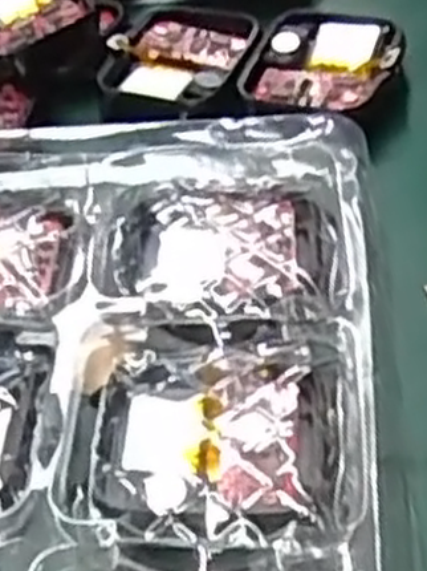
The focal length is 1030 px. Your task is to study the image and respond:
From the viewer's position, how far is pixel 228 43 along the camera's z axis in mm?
283

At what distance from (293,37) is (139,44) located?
4.3 centimetres

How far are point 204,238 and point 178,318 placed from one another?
2.8 cm

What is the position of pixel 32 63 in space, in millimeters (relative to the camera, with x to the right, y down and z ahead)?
(-49, -60, 276)

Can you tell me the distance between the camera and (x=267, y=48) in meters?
0.277

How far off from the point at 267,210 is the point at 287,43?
70mm

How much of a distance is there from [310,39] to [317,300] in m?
0.102

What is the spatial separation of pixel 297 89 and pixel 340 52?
0.018 metres

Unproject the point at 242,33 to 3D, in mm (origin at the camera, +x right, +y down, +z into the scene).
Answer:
(8, -70, 285)

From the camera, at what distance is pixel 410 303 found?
0.223 metres

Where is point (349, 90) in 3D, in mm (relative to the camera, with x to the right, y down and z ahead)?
(35, -50, 264)

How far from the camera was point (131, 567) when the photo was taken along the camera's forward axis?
17.5cm

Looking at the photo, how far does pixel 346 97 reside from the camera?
10.33 inches

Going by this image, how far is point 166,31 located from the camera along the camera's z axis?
0.290m

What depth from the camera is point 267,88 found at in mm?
269

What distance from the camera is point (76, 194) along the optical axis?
0.776ft

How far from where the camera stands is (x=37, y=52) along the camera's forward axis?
0.276 meters
